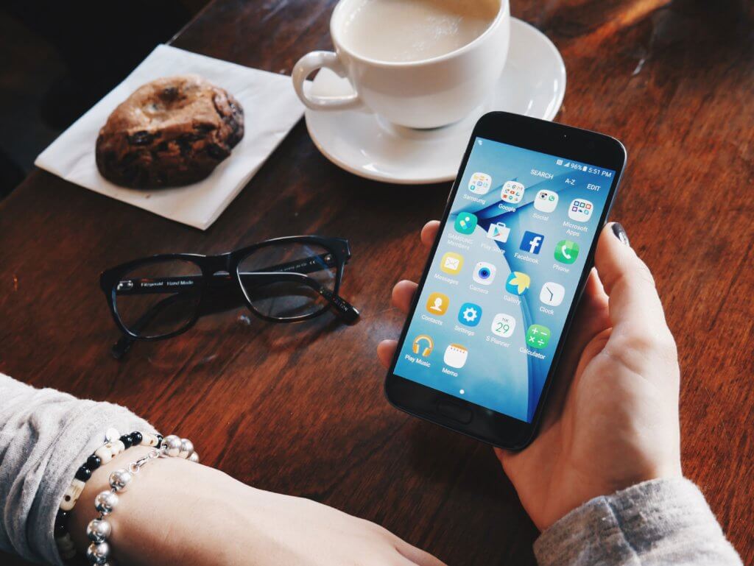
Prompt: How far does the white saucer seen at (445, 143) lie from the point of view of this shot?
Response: It's roughly 46.9 centimetres from the lens.

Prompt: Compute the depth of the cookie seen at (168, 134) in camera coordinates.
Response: Roughly 46.7 centimetres from the viewpoint.

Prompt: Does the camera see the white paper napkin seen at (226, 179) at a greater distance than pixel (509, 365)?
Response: yes

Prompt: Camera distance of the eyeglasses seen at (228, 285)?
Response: Depth: 44.3 centimetres.

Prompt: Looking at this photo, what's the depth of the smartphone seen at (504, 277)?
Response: Somewhere near 38.8 centimetres.

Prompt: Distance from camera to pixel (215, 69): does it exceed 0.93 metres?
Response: no

